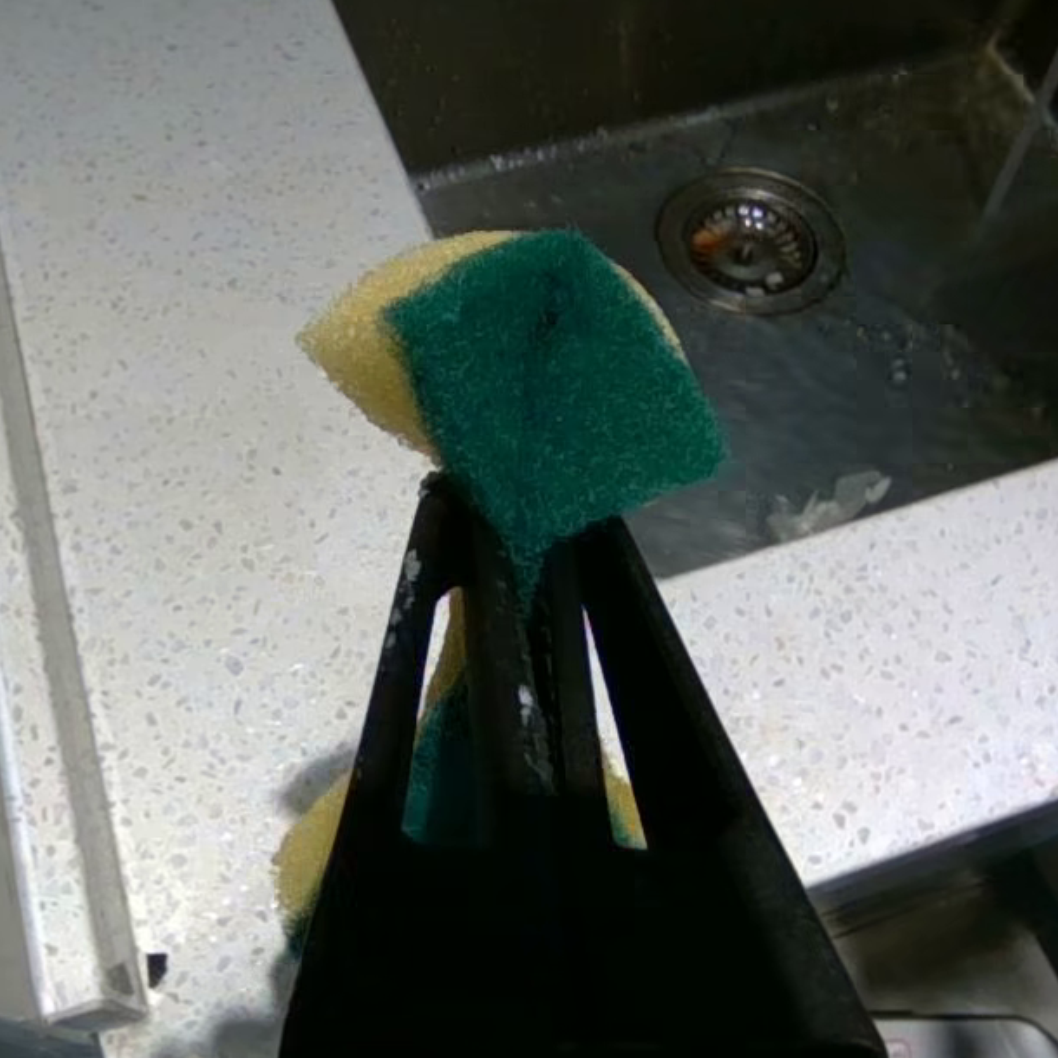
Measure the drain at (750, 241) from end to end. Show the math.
Physical size: about 11.6 cm
Edge pixels: (659, 241), (842, 241)
Apparent size = 842 - 659 = 183 px
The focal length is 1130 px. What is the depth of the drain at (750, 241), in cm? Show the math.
Distance from the camera = focal length * physical size / apparent size = 1130 * 11.6 / 183 = 71.6 cm
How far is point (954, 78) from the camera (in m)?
0.777
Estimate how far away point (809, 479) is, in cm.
63.1
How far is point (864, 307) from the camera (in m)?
0.688
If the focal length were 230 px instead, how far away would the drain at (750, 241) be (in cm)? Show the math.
Distance from the camera = focal length * physical size / apparent size = 230 * 11.6 / 183 = 14.6 cm
